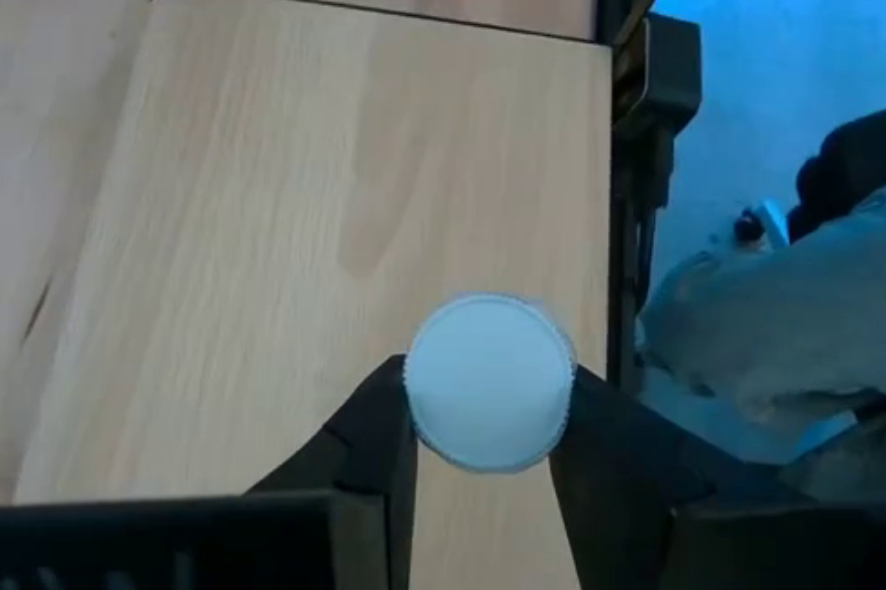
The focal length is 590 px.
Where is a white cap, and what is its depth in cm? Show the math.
Pixel: (489, 371)
Edge pixels: (489, 295), (489, 471)
Size in pixels = 471 - 295 = 176 px
Physical size: about 2.7 cm
Depth = focal length * physical size / size in pixels = 590 * 2.7 / 176 = 9.1 cm
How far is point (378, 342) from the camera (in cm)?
21.6
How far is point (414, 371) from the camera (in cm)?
9.2
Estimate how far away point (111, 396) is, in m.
0.201
